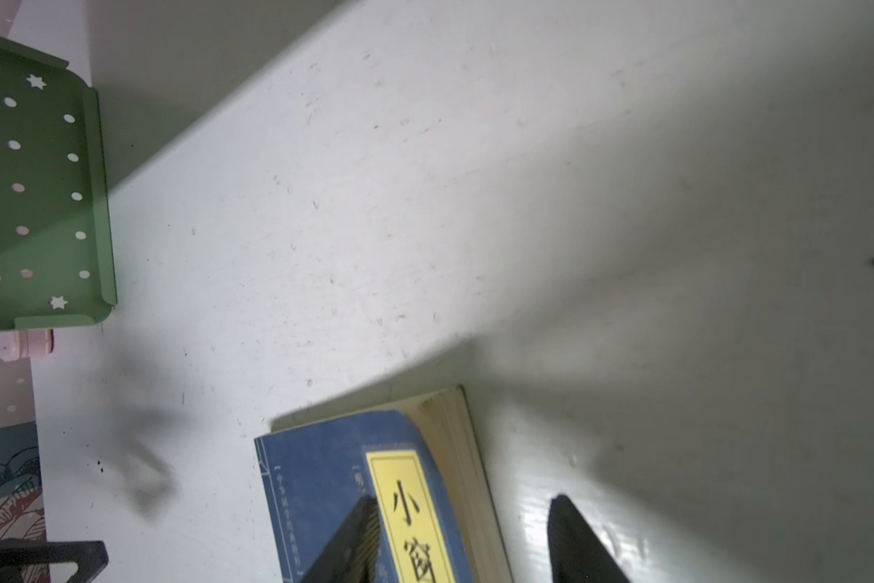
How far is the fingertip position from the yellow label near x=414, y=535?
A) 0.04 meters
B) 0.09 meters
A

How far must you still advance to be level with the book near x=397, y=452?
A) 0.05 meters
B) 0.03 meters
B

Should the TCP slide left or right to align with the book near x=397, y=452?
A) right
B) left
B

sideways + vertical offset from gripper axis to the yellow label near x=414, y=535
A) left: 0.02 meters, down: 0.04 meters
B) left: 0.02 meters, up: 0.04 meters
A

